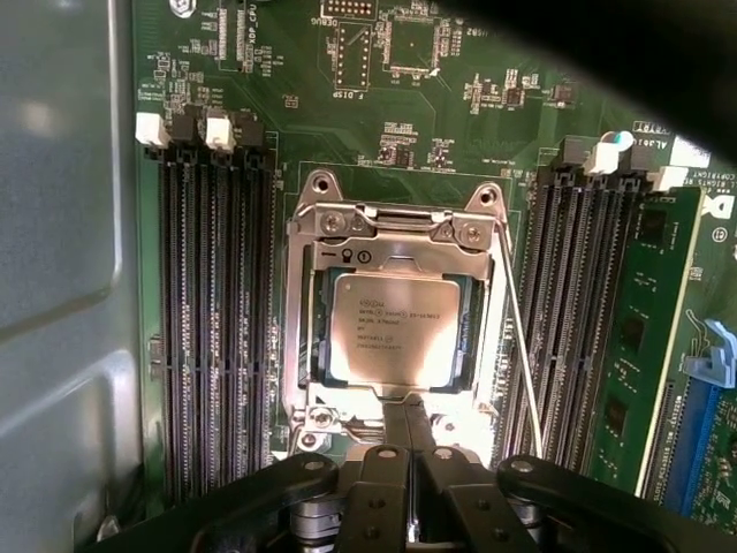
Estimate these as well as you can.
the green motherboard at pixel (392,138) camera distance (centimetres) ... 15.0
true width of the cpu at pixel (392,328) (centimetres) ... 4.4
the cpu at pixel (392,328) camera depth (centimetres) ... 15.5
